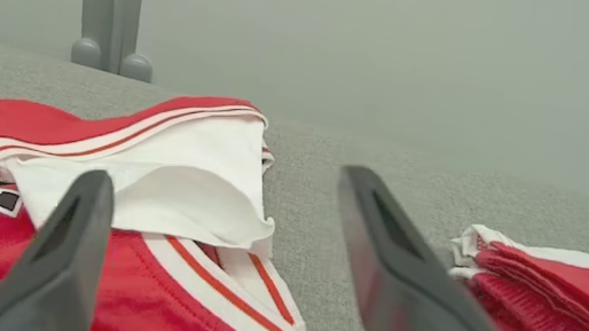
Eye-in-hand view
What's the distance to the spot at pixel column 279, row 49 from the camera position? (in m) 0.699 m
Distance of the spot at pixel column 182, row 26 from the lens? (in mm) 686 mm
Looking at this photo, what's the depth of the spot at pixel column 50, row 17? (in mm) 690 mm
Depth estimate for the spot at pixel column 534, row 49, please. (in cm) 69.3 cm
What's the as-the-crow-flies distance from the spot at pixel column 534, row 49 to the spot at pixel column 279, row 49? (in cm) 29.2 cm
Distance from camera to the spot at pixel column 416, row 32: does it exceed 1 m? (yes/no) No
